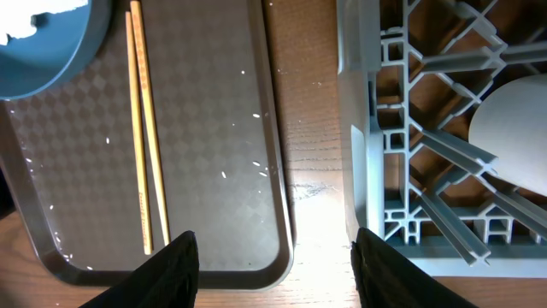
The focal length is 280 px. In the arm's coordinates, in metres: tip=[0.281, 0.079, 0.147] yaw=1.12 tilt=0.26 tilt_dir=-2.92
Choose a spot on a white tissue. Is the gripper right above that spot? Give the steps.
White tissue: at (14, 20)
Going straight down, the gripper lands at: (301, 152)
Error right in the image ≈ -0.252 m
Error up in the image ≈ 0.112 m
Image right, in the arm's axes = (cos(yaw), sin(yaw)) = (cos(1.12), sin(1.12)) = (0.436, 0.900)
Image up, in the arm's axes = (-sin(yaw), cos(yaw)) = (-0.900, 0.436)
Move = error right × image right + error up × image up = -0.252 × (0.436, 0.900) + 0.112 × (-0.900, 0.436) = (-0.211, -0.178) m
Goal = tip + move = (0.281, 0.079) + (-0.211, -0.178) = (0.070, -0.099) m
Distance to move = √((-0.211)² + (-0.178)²) = 0.276 m
Lined up (within 0.02 m)? 0.276 ≥ 0.02, so no
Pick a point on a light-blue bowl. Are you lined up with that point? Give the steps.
Light-blue bowl: at (44, 58)
Going straight down, the gripper lands at: (301, 152)
Error right in the image ≈ -0.246 m
Error up in the image ≈ 0.083 m
Image right, in the arm's axes = (cos(yaw), sin(yaw)) = (cos(1.12), sin(1.12)) = (0.436, 0.900)
Image up, in the arm's axes = (-sin(yaw), cos(yaw)) = (-0.900, 0.436)
Move = error right × image right + error up × image up = -0.246 × (0.436, 0.900) + 0.083 × (-0.900, 0.436) = (-0.182, -0.185) m
Goal = tip + move = (0.281, 0.079) + (-0.182, -0.185) = (0.099, -0.106) m
Distance to move = √((-0.182)² + (-0.185)²) = 0.260 m
Lined up (within 0.02 m)? 0.260 ≥ 0.02, so no
